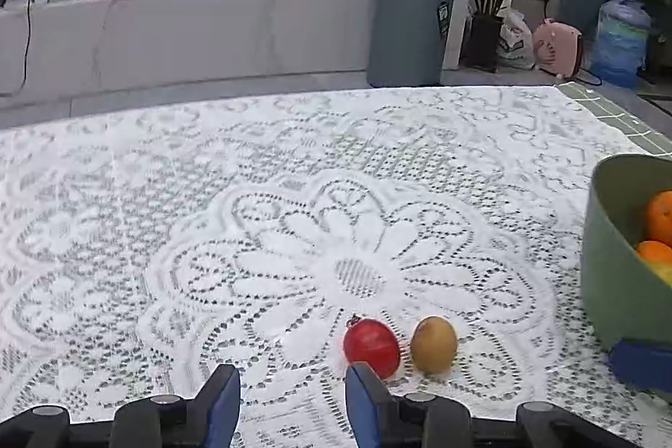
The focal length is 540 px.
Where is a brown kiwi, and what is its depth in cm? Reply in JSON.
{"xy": [434, 344], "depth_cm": 26.0}
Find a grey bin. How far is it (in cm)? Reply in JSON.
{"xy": [409, 24], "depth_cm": 154.9}
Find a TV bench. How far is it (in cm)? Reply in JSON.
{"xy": [73, 39], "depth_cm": 143.9}
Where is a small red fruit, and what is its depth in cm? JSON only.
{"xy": [372, 347], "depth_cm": 25.4}
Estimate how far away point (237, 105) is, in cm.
52.5
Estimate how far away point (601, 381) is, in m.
0.265
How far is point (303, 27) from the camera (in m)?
1.662
